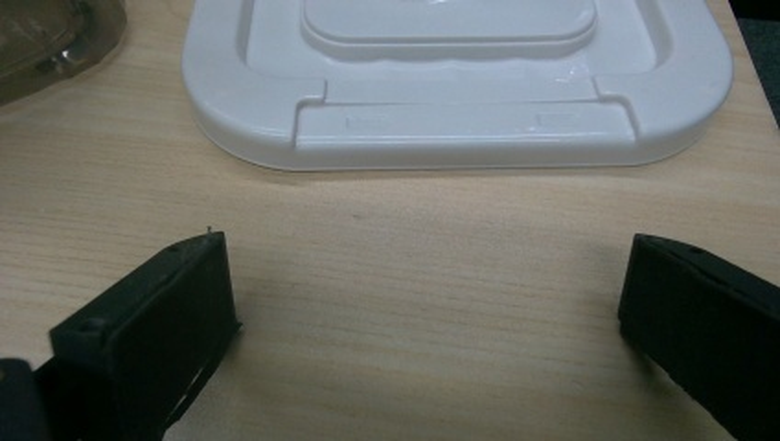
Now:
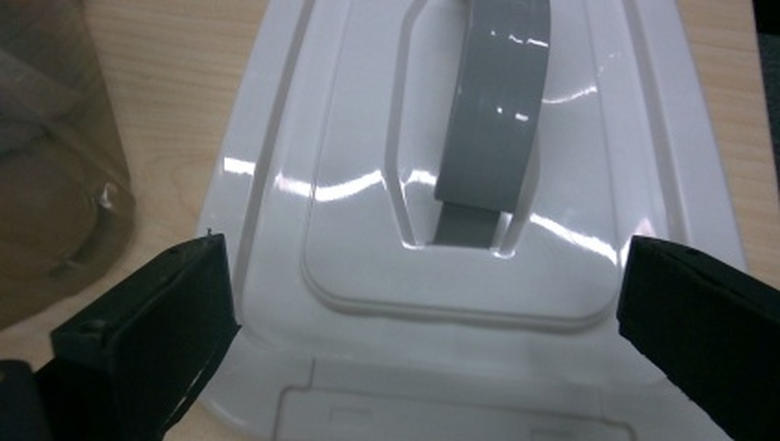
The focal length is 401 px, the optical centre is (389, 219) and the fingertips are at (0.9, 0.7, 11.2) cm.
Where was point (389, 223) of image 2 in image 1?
out of view
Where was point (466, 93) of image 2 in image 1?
out of view
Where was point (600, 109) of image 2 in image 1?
out of view
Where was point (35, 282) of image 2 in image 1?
[26, 72]
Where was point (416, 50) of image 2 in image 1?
out of view
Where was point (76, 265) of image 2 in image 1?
[66, 58]
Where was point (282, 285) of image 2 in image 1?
[284, 45]
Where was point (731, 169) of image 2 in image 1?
out of view
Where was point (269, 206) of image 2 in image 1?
out of view
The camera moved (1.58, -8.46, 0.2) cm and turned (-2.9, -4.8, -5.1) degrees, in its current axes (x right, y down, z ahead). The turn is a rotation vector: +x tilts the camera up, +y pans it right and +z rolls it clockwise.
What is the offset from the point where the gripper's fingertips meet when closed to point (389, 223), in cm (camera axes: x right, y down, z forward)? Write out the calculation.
Same point in image 1: out of view, so can't triangulate
Depth ≈ 12.8 cm
Right of the camera = (x - centre x) · depth / focal length = (389 - 389) · 12.8 / 401 = 0.0 cm
Down from the camera = (y - centre y) · depth / focal length = (223 - 219) · 12.8 / 401 = 0.1 cm
Offset = (right, down, depth) - fingertips = (0.0, 0.1, 12.8) - (0.9, 0.7, 11.2) = (-0.9, -0.6, 1.6) cm
Would the fingertips close on that exact spot? no
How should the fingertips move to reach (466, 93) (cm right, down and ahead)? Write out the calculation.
Same point in image 1: out of view, so can't triangulate
Depth ≈ 10.9 cm
Right of the camera = (x - centre x) · depth / focal length = (466 - 389) · 10.9 / 401 = 2.1 cm
Down from the camera = (y - centre y) · depth / focal length = (93 - 219) · 10.9 / 401 = -3.4 cm
Offset = (right, down, depth) - fingertips = (2.1, -3.4, 10.9) - (0.9, 0.7, 11.2) = (1.2, -4.1, -0.3) cm
Would the fingertips close on that exact spot? no
